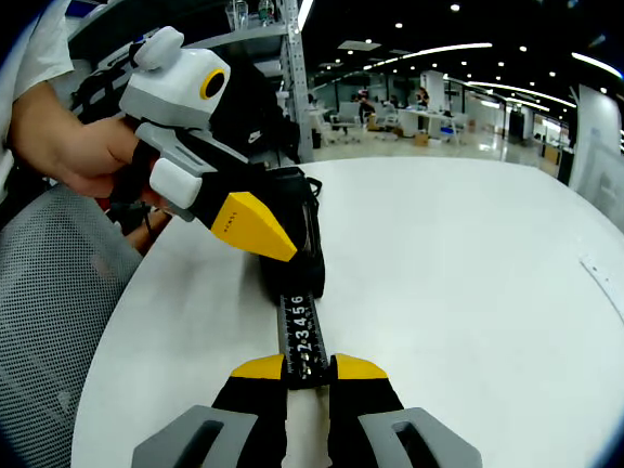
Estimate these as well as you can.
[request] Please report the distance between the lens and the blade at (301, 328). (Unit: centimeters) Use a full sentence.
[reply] The blade at (301, 328) has a depth from the camera of 12.8 cm.
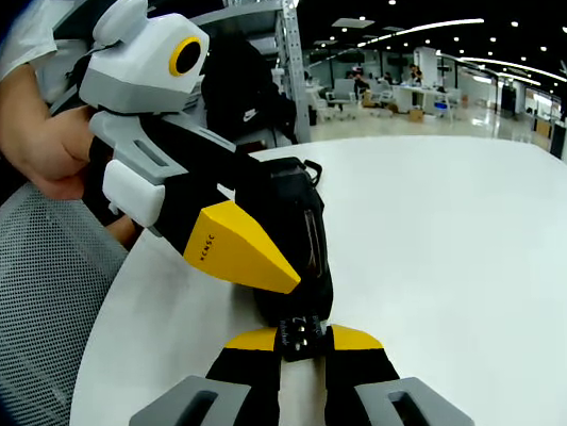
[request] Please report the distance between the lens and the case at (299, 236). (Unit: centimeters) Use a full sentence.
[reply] The case at (299, 236) has a depth from the camera of 11.6 cm.
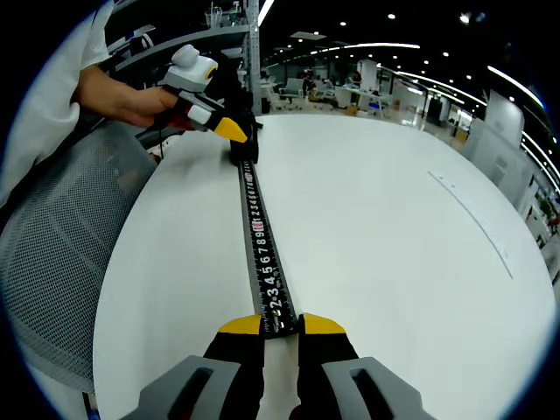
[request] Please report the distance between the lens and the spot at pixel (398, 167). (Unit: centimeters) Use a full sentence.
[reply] The spot at pixel (398, 167) has a depth from the camera of 30.3 cm.
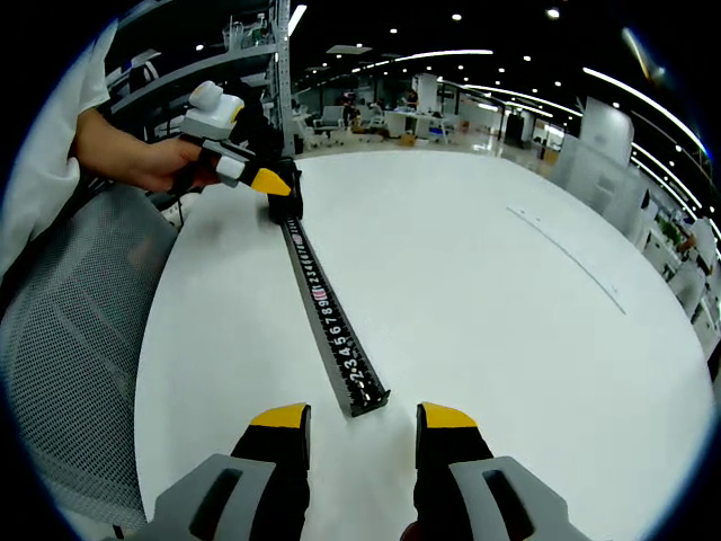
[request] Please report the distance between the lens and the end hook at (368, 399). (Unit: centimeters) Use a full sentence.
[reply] The end hook at (368, 399) has a depth from the camera of 13.1 cm.
